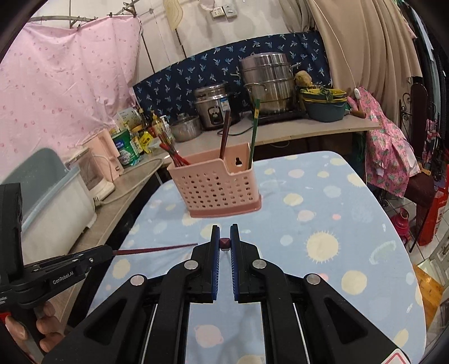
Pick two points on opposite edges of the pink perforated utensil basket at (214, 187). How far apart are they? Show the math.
Actual span ≈ 15.9 cm
Edge pixels: (207, 151), (221, 216)
Span in pixels = √((221 − 207)² + (216 − 151)²) = 66 px
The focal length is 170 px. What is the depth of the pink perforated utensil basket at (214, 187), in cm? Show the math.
Distance from the camera = focal length × actual span ÷ span in pixels = 170 × 15.9 ÷ 66 = 41.0 cm
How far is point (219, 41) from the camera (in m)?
0.93
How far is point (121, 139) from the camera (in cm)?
78.9
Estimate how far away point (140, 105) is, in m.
1.17
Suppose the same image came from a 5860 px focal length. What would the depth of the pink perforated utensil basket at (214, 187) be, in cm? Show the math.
Distance from the camera = focal length × actual span ÷ span in pixels = 5860 × 15.9 ÷ 66 = 1411.7 cm
